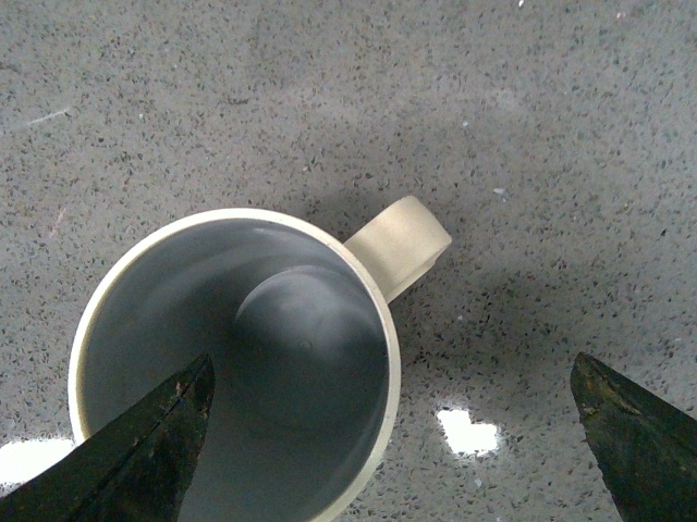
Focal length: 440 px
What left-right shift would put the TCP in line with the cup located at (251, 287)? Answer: left: 53 millimetres
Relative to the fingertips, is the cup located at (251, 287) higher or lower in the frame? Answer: higher
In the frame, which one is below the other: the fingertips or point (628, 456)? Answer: point (628, 456)
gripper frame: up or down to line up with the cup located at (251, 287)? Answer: down
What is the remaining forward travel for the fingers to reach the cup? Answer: roughly 90 millimetres
